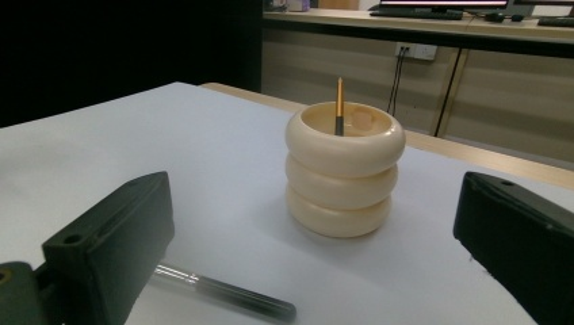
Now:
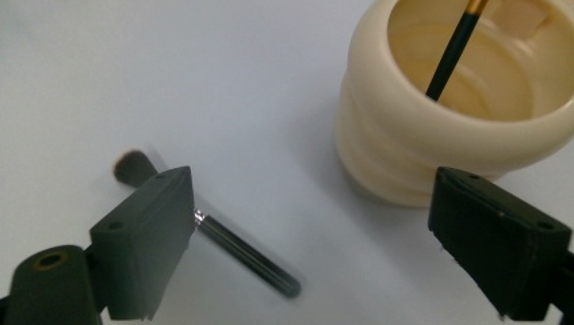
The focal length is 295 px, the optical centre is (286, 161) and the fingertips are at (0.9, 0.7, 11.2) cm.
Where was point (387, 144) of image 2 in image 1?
[327, 176]
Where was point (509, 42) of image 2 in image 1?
[362, 132]
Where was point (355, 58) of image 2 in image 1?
[291, 139]
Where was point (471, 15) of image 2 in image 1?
[339, 117]
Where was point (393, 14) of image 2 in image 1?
[303, 120]
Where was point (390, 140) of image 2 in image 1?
[327, 169]
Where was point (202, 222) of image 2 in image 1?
[196, 279]
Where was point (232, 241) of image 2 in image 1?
[225, 287]
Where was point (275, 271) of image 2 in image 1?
[270, 300]
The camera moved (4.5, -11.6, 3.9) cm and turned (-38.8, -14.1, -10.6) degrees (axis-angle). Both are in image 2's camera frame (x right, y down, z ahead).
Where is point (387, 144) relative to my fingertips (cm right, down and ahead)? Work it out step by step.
Same point in image 1: (327, 176)
Lens distortion: small
Without the rotation = (327, 176) rotated by (38.8, 14.1, 10.6) degrees = (446, -41)
Disparity in y = -41 - 144 = -185 px
Pixels from centre = -41 - 161 = -202 px
Depth = (focal length * move down - pixels from centre * move ahead) / disparity = (295 * (-11.6) - (-202) * 3.9) / (-185) = (-3422 - (-787.8)) / (-185) = -2634.2 / (-185) = 14.2 cm
Right of the camera = (x - centre x) * depth / focal length = (387 - 286) * 14.2 / 295 = 4.9 cm
Down from the camera = (y - centre y) * depth / focal length = (144 - 161) * 14.2 / 295 = -0.8 cm
From the fingertips = (right, down, depth) - fingertips = (4.9, -0.8, 14.2) - (0.9, 0.7, 11.2) = (4.0, -1.5, 3.0) cm
Is that point where the fingertips would close? no
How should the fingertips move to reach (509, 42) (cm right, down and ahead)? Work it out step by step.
Same point in image 1: (362, 132)
Lens distortion: small
Without the rotation = (362, 132) rotated by (38.8, 14.1, 10.6) degrees = (531, -115)
Disparity in y = -115 - 42 = -157 px
Pixels from centre = -115 - 161 = -276 px
Depth = (focal length * move down - pixels from centre * move ahead) / disparity = (295 * (-11.6) - (-276) * 3.9) / (-157) = (-3422 - (-1076.4)) / (-157) = -2345.6 / (-157) = 14.9 cm
Right of the camera ~ 11.4 cm
Down from the camera ~ -6.1 cm
From the fingertips = (right, down, depth) - fingertips = (11.4, -6.1, 14.9) - (0.9, 0.7, 11.2) = (10.5, -6.8, 3.7) cm
Is that point where the fingertips would close? no
